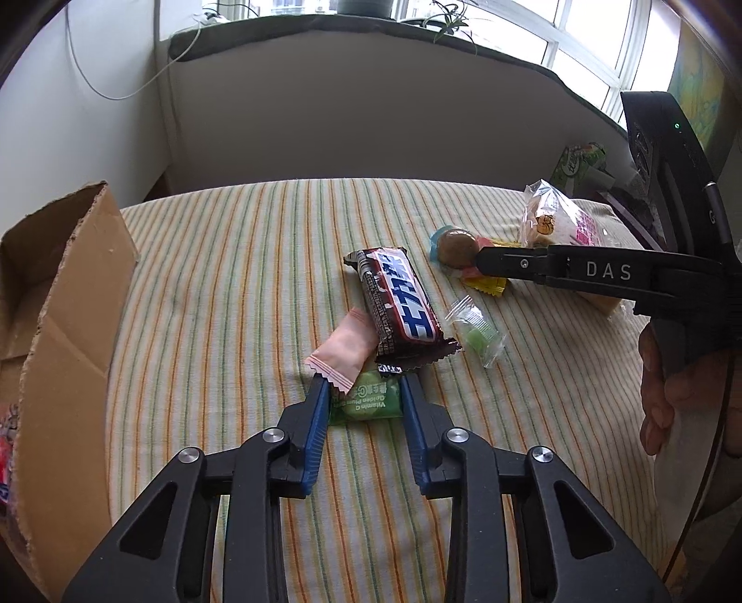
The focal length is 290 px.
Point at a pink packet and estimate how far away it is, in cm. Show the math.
Pixel: (345, 350)
Edges: (330, 334), (365, 362)
Size in the image = √((365 - 330)² + (362 - 334)²) = 45 px
True size ≈ 2.1 cm
Distance = focal length × true size / size in the image = 290 × 2.1 / 45 = 13.5 cm
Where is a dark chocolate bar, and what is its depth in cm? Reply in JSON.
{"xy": [399, 301], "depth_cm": 13.3}
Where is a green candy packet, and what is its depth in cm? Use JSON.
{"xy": [366, 401], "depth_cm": 11.7}
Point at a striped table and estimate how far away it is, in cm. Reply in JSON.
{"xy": [232, 278], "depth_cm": 15.1}
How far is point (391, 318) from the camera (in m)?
0.128
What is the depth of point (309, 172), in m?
0.605
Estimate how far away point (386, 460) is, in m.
0.107
